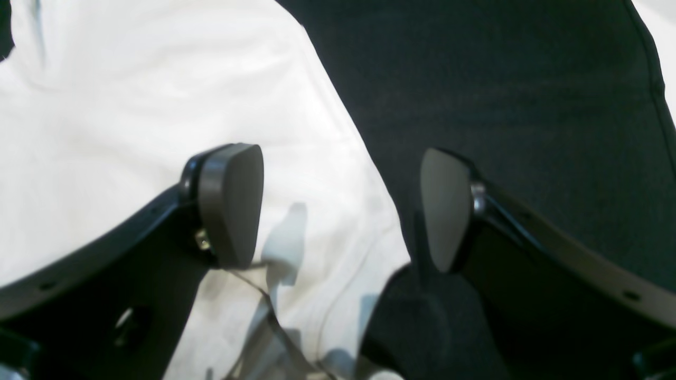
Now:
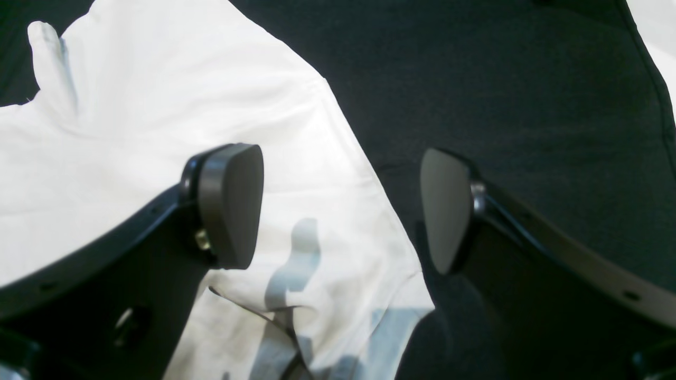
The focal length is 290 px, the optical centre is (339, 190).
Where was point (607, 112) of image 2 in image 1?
[595, 66]
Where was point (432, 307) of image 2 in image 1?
[407, 259]
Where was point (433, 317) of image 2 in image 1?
[407, 270]
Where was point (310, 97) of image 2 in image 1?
[288, 50]
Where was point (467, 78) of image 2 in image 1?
[452, 31]
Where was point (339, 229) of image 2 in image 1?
[316, 184]
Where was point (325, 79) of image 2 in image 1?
[304, 32]
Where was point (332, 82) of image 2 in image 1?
[311, 31]
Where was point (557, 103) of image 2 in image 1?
[545, 57]
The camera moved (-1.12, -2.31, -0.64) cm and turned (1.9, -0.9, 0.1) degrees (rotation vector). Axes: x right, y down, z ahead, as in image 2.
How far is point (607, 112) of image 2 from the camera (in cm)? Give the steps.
In image 1: (595, 66)
Lens distortion: small
Corrected for the turn = (595, 66) rotated by (-1.9, 0.9, -0.1) degrees = (599, 75)
Disparity in y = 75 - 112 = -37 px
Pixels from centre = 75 - 190 = -115 px
Depth = (focal length · move down - pixels from centre · move ahead) / disparity = (290 · (-2.31) - (-115) · (-0.64)) / (-37) = (-669.9 - 73.6) / (-37) = -743.5 / (-37) = 20.1 cm
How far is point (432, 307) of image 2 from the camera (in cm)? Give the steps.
In image 1: (407, 259)
Lens distortion: small
Corrected for the turn = (407, 259) rotated by (-1.9, 0.9, -0.1) degrees = (413, 269)
Disparity in y = 269 - 307 = -38 px
Pixels from centre = 269 - 190 = 79 px
Depth = (focal length · move down - pixels from centre · move ahead) / disparity = (290 · (-2.31) - 79 · (-0.64)) / (-38) = (-669.9 - (-50.56)) / (-38) = -619.34 / (-38) = 16.3 cm
